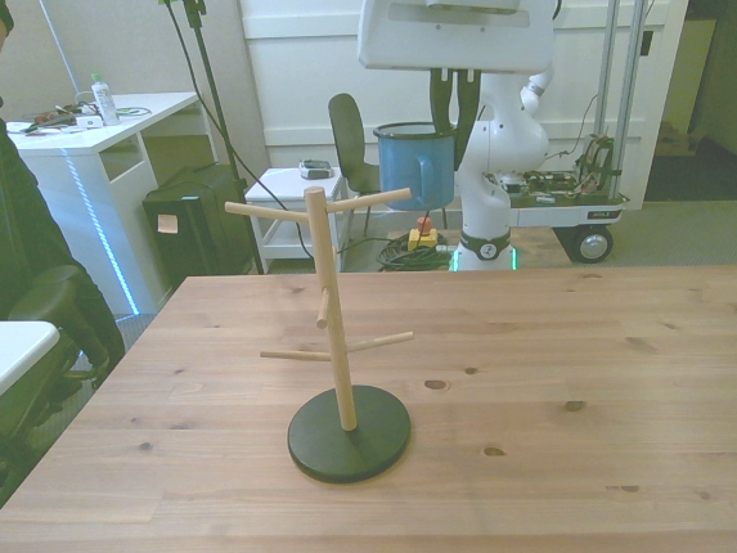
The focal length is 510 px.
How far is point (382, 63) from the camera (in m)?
0.495
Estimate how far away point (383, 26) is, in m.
0.484
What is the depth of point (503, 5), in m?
0.494
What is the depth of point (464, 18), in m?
0.495
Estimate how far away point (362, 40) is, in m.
0.483
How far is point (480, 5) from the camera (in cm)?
49.1
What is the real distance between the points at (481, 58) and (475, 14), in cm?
4.0
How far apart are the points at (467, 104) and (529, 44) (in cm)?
8.3
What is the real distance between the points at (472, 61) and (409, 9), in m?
0.077
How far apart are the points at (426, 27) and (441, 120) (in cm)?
8.6
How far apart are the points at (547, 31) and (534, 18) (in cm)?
1.8
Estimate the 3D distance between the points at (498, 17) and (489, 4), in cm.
1.5
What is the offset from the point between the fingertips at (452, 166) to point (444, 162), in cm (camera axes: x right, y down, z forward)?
-0.9, -0.3, -0.5
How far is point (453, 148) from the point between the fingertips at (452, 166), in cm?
2.2
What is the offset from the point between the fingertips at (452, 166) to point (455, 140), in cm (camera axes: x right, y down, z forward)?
0.3, -2.3, -1.5
